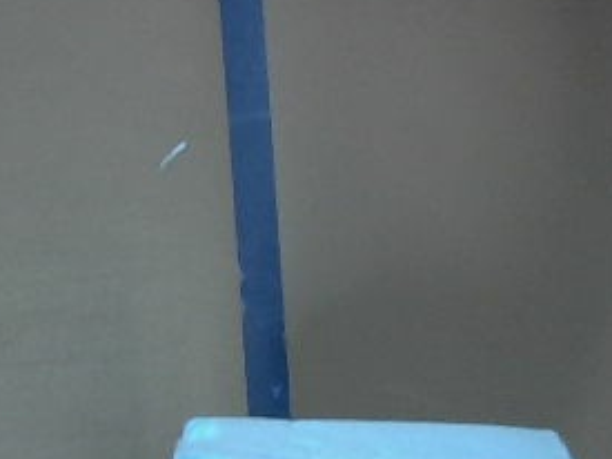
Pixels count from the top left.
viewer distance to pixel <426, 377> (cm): 24.0
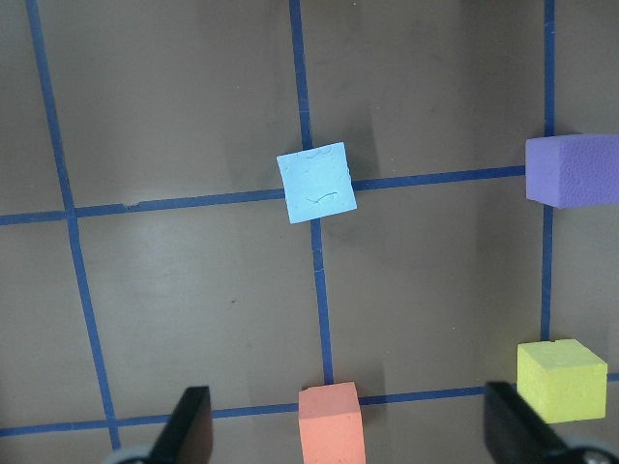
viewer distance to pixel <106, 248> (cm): 46.0
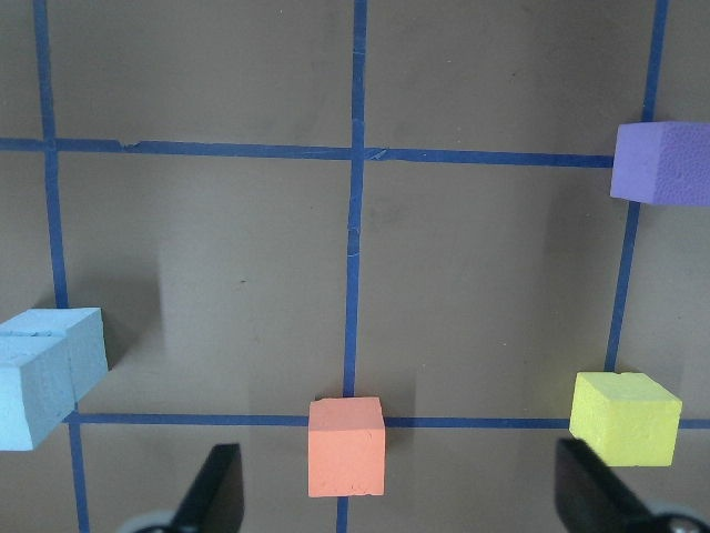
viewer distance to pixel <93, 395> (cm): 45.7
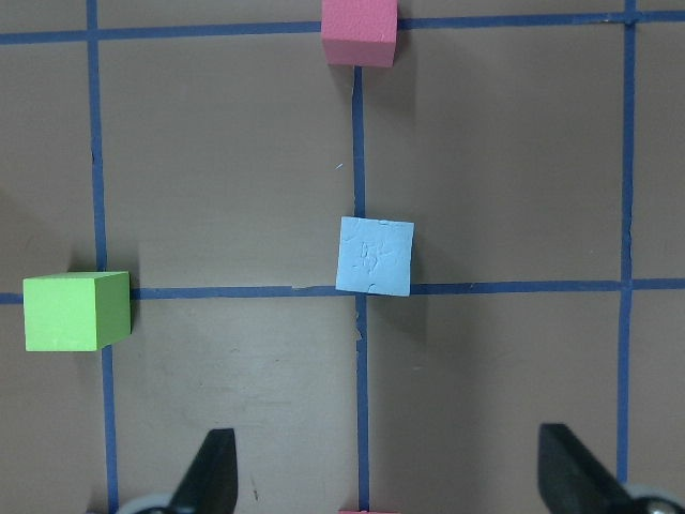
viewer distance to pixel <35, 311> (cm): 40.5
